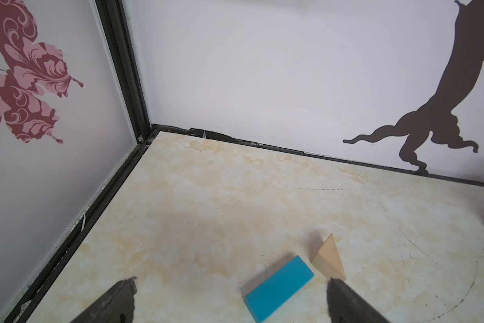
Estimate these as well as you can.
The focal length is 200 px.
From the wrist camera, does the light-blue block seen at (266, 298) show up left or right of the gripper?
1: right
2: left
1
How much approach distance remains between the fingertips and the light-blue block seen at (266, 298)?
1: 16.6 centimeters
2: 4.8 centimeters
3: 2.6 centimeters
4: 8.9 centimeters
4
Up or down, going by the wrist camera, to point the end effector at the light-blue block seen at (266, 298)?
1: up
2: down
2
